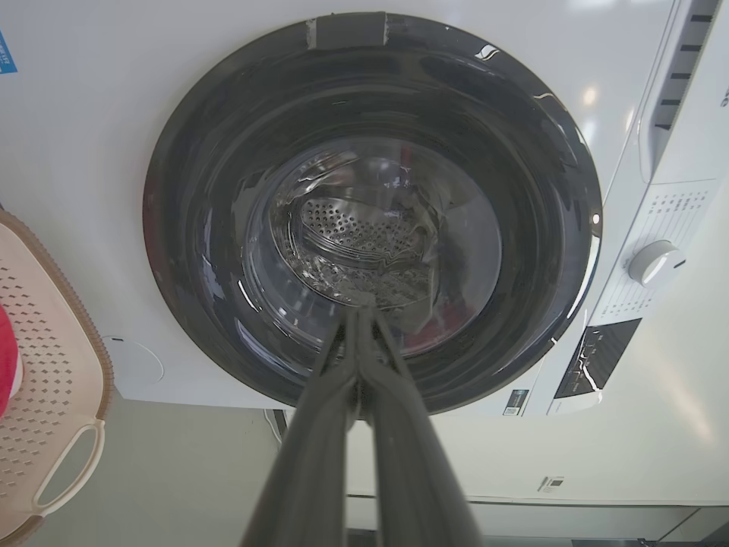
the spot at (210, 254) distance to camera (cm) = 45.6
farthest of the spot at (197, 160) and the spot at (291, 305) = spot at (291, 305)
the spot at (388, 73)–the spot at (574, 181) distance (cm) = 22.4
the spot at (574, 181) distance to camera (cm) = 39.6
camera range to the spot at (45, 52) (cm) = 39.9
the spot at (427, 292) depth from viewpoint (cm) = 50.8
